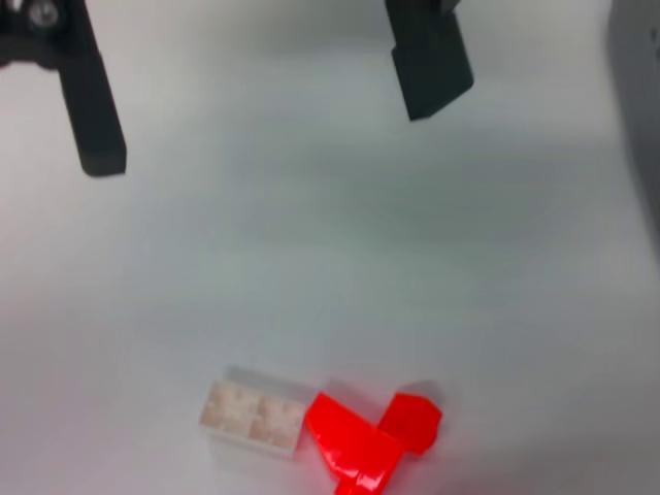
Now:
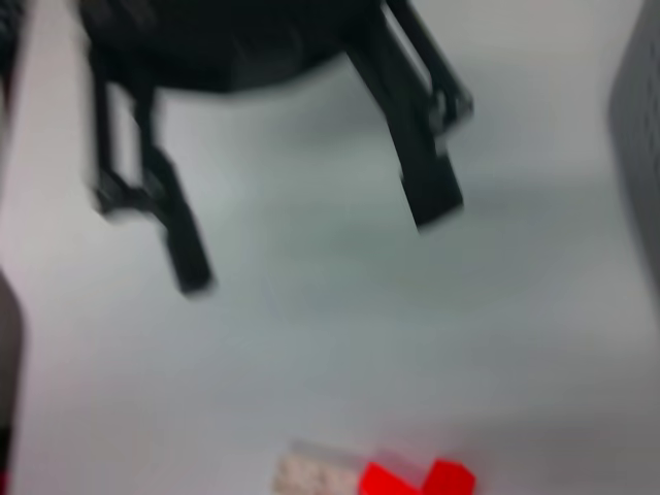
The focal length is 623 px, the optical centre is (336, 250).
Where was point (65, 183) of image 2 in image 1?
out of view
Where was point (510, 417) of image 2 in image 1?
[485, 348]
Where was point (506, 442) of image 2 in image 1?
[479, 377]
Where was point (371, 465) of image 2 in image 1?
[320, 397]
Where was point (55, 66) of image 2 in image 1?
out of view
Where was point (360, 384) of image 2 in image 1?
[313, 306]
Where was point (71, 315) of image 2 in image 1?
out of view
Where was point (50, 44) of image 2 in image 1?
out of view
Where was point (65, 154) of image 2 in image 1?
out of view
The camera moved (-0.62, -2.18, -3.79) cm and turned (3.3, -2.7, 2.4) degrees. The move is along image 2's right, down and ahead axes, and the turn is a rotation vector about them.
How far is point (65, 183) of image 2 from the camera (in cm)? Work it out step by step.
Same point in image 1: out of view, so can't triangulate
Depth by eye ≈ 29.9 cm
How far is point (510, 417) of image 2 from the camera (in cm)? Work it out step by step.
Same point in image 1: (485, 348)
Lens distortion: small
Without the rotation = (485, 348) rotated by (-3.3, 2.7, -2.4) degrees = (523, 380)
Shift in y = 380 - 417 = -37 px
Pixels from centre = 380 - 250 = 130 px
Depth = (focal length · move down - pixels from centre · move ahead) / shift = (623 · (-2.18) - 130 · (-3.79)) / (-37) = (-1358.14 - (-492.7)) / (-37) = -865.44 / (-37) = 23.4 cm
